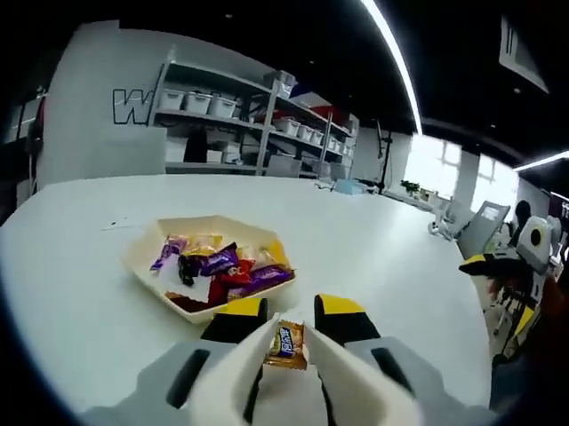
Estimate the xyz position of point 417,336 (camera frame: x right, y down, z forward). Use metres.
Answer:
(0.147, 0.140, 0.141)

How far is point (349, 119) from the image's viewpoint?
4329mm

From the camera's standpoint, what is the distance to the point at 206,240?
0.22m

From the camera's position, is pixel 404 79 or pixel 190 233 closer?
pixel 190 233

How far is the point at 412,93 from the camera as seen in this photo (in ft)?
7.08

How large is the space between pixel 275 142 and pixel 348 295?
335.2 centimetres

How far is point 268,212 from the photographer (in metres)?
0.49

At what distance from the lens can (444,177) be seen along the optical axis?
150.86 inches

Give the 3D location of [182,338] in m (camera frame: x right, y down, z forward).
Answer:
(-0.088, 0.104, 0.112)

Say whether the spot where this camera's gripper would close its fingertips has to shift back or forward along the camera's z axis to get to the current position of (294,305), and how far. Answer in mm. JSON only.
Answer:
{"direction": "forward", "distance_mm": 63}

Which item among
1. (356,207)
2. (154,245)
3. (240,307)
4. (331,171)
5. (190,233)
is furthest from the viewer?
(331,171)

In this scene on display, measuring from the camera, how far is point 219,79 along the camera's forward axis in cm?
166.6

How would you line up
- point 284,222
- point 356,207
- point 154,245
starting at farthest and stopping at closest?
point 356,207
point 284,222
point 154,245

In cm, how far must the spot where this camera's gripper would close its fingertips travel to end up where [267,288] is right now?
4.9

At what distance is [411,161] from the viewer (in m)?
4.49

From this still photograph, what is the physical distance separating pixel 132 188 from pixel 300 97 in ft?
12.18

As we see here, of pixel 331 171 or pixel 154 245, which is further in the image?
pixel 331 171

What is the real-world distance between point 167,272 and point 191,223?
0.14 metres

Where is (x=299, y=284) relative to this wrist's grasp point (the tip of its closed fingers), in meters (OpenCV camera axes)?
(0.016, 0.038, 0.102)

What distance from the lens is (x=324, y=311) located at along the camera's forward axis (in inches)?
3.32

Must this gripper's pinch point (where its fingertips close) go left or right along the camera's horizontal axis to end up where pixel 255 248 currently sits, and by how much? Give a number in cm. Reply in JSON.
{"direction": "left", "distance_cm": 3.9}

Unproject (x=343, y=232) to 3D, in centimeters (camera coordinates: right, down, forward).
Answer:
(13.4, 4.6, 44.4)

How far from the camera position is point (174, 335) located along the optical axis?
111 millimetres

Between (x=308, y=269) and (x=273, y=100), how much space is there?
2470 mm

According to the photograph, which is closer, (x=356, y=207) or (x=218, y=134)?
(x=356, y=207)

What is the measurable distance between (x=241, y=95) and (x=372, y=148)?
168.00 inches

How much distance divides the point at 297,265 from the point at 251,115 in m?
2.95
